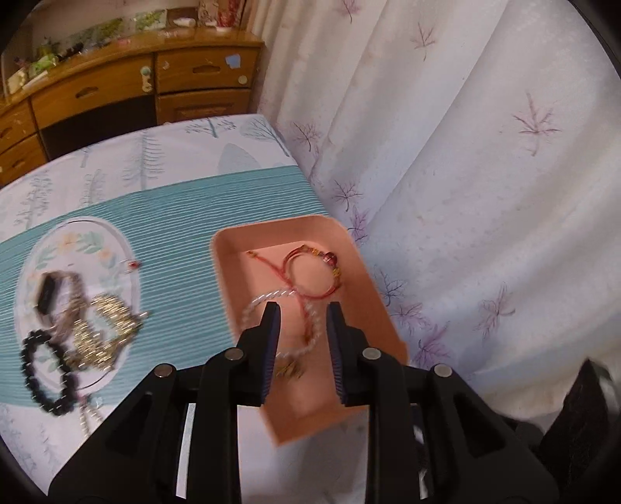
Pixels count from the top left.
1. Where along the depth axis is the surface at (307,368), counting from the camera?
It's about 7.7 inches away.
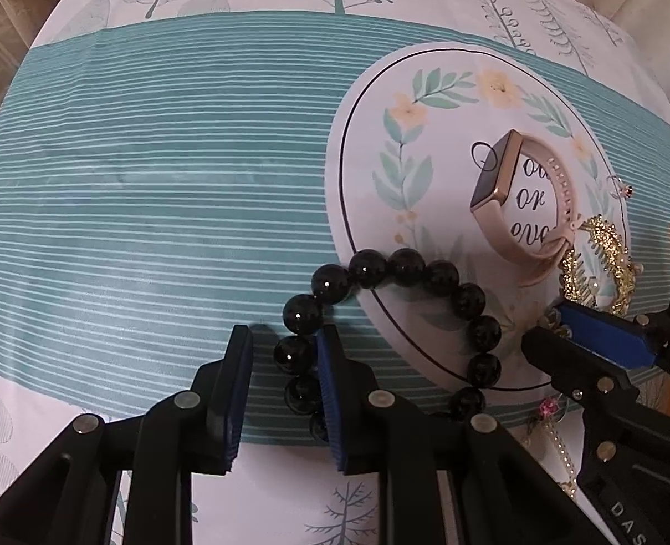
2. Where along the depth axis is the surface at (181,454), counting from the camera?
It's about 2.4 inches away.
